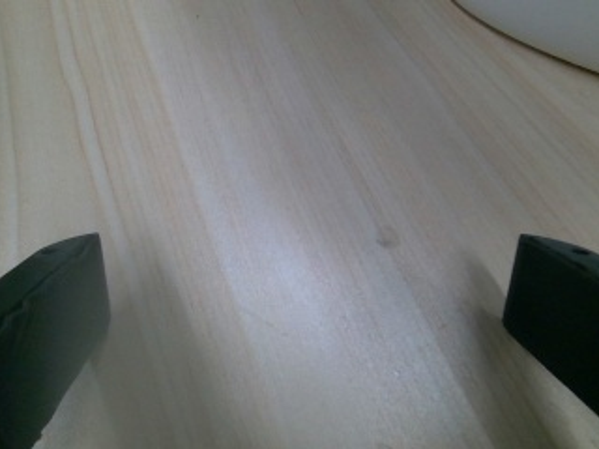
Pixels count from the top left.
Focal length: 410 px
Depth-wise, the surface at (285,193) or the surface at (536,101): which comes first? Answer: the surface at (285,193)
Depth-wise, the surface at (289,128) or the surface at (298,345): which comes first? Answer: the surface at (298,345)
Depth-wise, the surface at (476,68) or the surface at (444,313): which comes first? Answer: the surface at (444,313)
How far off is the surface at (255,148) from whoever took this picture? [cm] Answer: 11.7 cm
